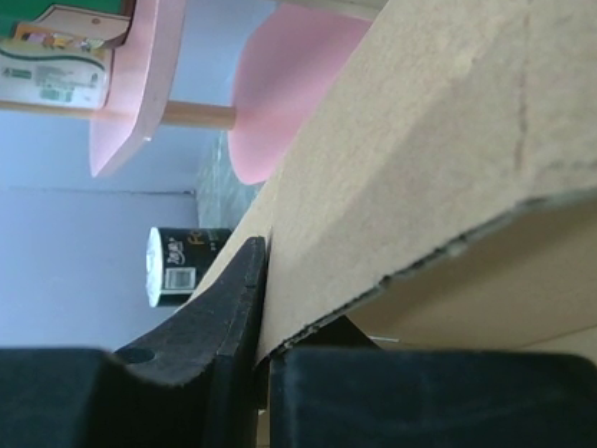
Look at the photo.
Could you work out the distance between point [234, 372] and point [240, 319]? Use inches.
About 0.6in
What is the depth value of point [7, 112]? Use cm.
About 74.3cm
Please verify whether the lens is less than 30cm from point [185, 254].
No
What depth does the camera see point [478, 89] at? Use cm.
About 6.6cm
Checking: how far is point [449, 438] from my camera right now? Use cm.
About 3.2cm
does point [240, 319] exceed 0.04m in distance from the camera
Yes
